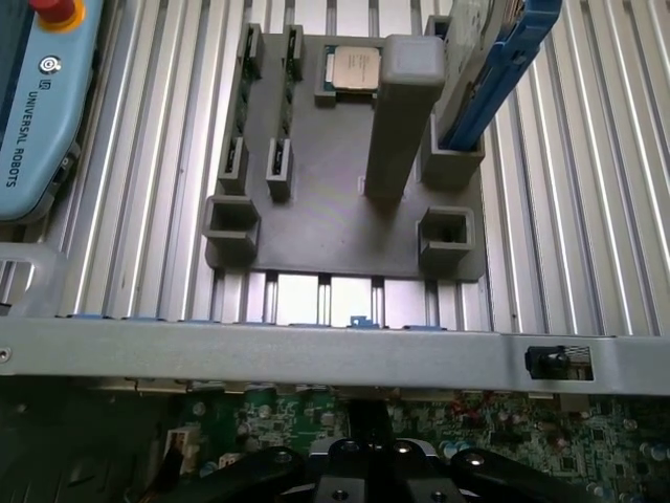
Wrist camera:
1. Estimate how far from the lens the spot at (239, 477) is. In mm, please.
95
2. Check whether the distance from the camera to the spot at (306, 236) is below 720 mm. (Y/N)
Y
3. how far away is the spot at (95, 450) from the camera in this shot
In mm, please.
182
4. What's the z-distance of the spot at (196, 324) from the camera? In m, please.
0.125
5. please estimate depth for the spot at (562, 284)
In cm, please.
30.5
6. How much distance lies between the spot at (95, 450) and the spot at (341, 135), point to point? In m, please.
0.266
